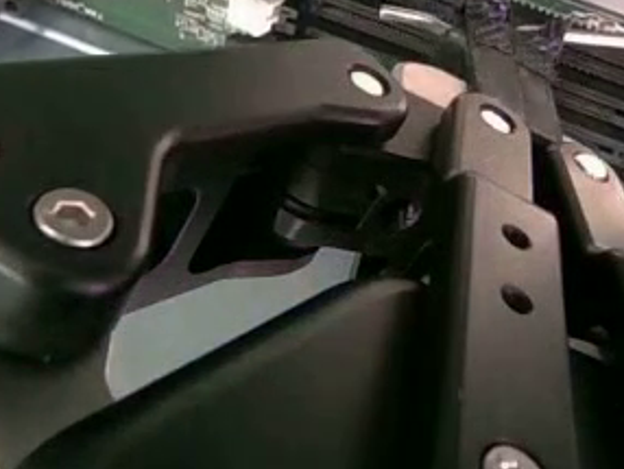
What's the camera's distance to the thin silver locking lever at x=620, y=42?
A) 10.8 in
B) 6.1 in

B

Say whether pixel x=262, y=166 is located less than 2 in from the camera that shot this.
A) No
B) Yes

A

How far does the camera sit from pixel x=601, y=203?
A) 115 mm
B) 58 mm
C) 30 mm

A

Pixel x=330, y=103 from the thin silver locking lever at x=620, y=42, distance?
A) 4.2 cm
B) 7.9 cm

B

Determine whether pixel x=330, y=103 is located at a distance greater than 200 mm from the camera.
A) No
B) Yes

A

